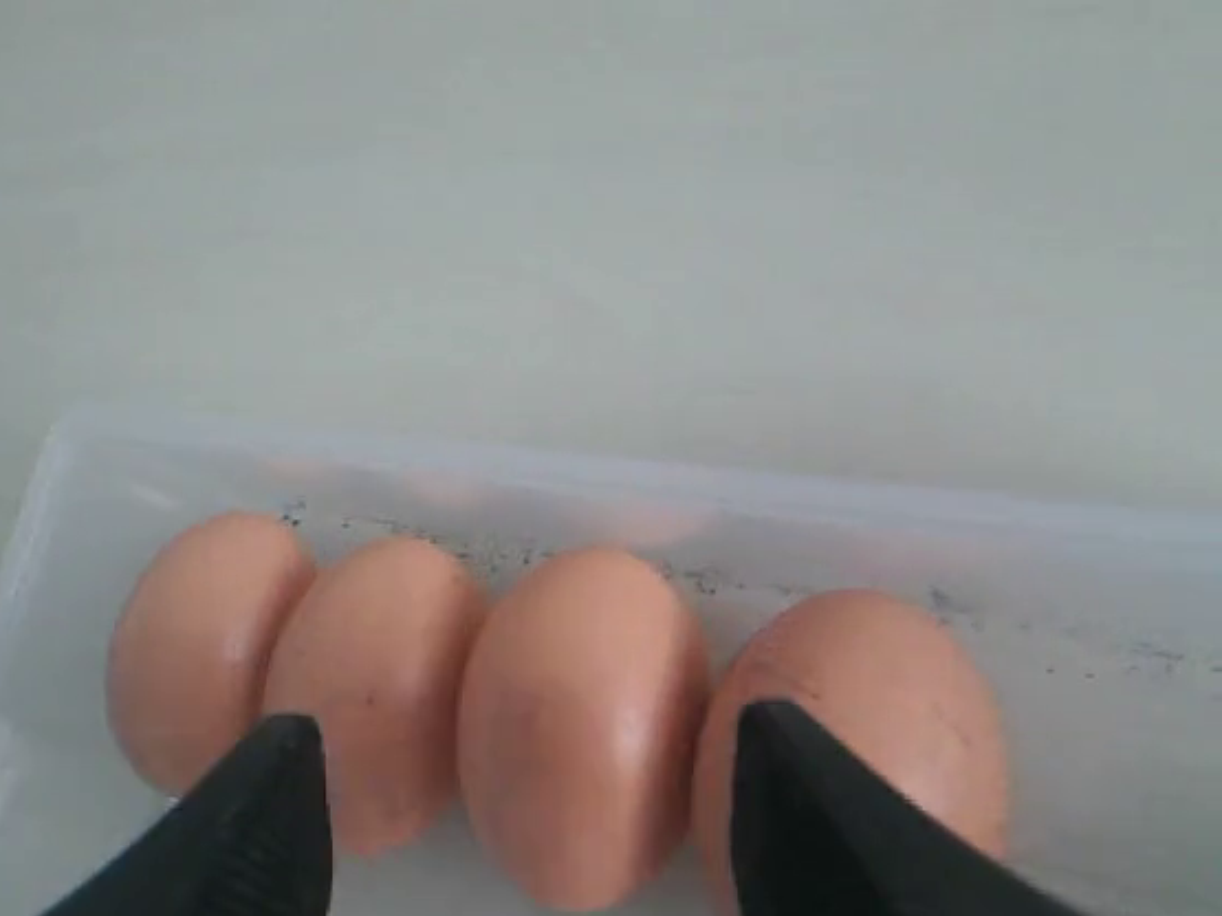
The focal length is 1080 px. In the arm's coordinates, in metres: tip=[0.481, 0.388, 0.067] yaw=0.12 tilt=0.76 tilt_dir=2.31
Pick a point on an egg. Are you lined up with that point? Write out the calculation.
Egg: pixel (584, 694)
Where the gripper would land if it went straight down: (671, 783)
Gap right in the image ≈ -0.012 m
Gap up in the image ≈ 0.012 m
Image right, in the arm's axes = (cos(yaw), sin(yaw)) = (cos(0.12), sin(0.12)) = (0.993, 0.120)
Image up, in the arm's axes = (-sin(yaw), cos(yaw)) = (-0.120, 0.993)
Move = gap right * image right + gap up * image up = -0.012 * (0.993, 0.120) + 0.012 * (-0.120, 0.993) = (-0.013, 0.010) m
New position = tip + move = (0.481, 0.388) + (-0.013, 0.010) = (0.468, 0.398) m
Length of the move = sqrt((-0.013)^2 + 0.010^2) = 0.016 m
Lined up (within 0.02 m)? 0.016 < 0.02, so yes
